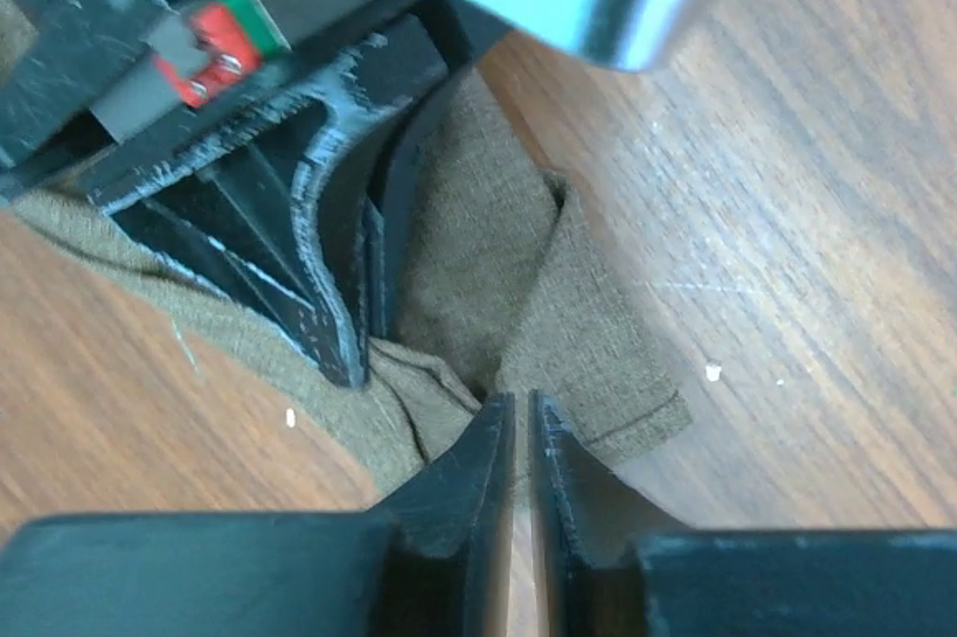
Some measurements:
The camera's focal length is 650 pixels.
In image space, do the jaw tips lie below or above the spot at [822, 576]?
above
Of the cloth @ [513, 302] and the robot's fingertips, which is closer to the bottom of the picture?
the robot's fingertips
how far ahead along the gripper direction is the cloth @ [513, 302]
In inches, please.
about 1.9 inches
